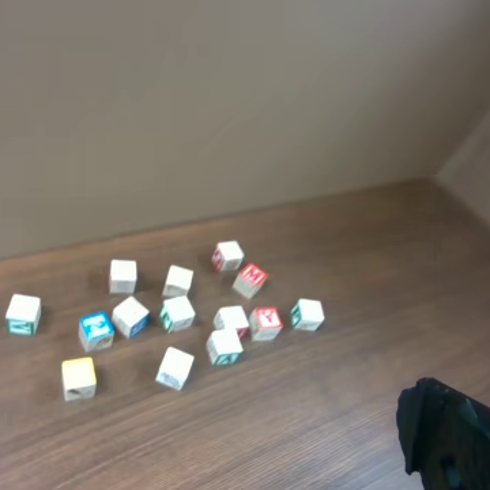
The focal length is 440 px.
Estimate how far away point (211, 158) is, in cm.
59.1
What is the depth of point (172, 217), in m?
0.647
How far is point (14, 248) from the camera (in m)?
0.548
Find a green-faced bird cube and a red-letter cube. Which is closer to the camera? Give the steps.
Green-faced bird cube: at (23, 312), depth ~ 47.3 cm
Red-letter cube: at (266, 321), depth ~ 54.1 cm
Comparison: 47.3 < 54.1
Answer: green-faced bird cube
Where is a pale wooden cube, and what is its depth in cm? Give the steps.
Pixel: (177, 361)
Opposite edges: (168, 385), (182, 351)
Span in the image = sqrt((182 - 168)**2 + (385 - 351)**2) = 37 px
Real span ~ 3.9 cm
Depth = focal length * real span / span in the image = 440 * 3.9 / 37 = 46.4 cm
